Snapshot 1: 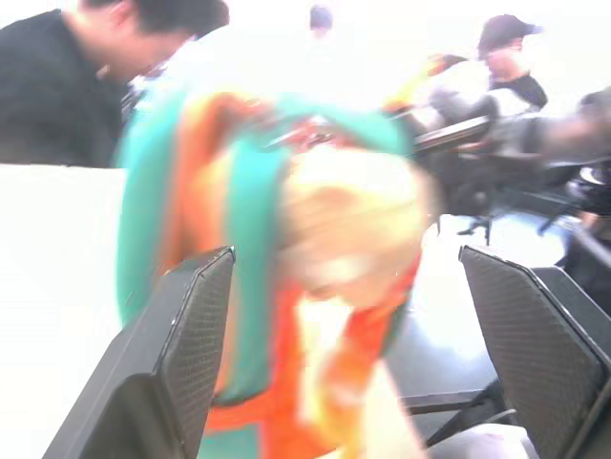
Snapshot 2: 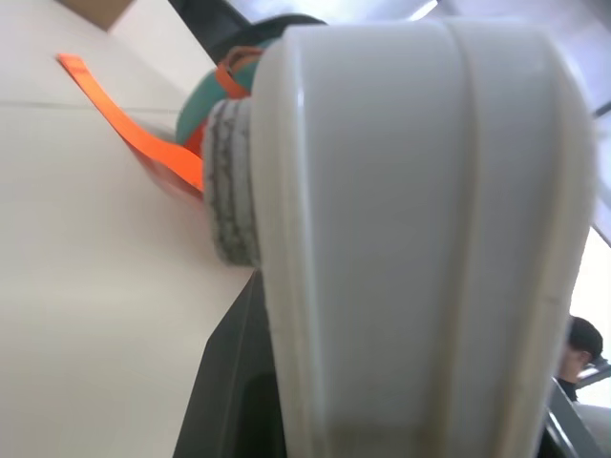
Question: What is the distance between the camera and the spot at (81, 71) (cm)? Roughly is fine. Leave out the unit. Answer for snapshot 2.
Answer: 29

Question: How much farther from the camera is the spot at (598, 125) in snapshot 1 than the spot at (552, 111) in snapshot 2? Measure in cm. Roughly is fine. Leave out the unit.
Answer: 26

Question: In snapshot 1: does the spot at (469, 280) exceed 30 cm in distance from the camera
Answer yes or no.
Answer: no

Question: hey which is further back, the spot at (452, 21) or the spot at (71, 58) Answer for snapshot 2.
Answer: spot at (71, 58)

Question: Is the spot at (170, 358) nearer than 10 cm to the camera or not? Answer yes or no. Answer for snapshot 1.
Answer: yes

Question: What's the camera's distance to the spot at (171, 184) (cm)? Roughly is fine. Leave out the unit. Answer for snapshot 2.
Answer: 30

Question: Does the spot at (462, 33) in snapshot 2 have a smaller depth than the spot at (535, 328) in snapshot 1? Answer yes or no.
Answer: yes

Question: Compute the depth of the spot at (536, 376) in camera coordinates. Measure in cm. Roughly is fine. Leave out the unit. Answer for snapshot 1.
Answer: 7

